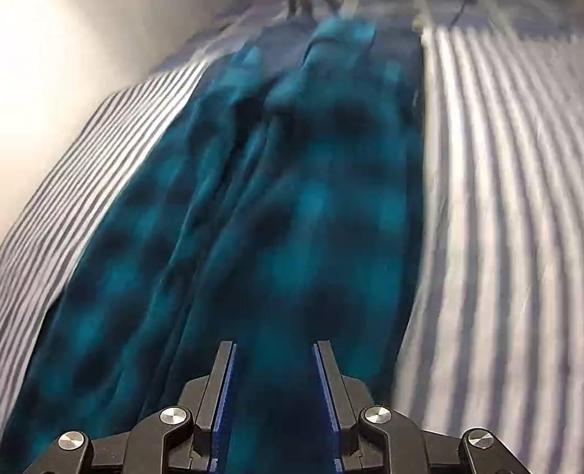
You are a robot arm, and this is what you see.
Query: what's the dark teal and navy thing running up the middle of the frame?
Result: It's a piece of cloth, possibly a garment or a blanket.
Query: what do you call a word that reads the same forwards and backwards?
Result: It's called a palindrome.
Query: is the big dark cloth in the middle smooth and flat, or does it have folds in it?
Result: It has folds and creases running along it.
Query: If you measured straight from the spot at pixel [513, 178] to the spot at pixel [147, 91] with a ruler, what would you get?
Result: 62.0 cm
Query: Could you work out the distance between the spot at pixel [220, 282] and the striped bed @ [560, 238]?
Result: 23.3 cm
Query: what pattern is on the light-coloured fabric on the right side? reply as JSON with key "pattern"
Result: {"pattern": "stripes"}
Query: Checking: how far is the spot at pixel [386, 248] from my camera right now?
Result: 20.4 cm
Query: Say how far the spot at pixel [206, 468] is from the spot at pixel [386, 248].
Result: 16.6 cm
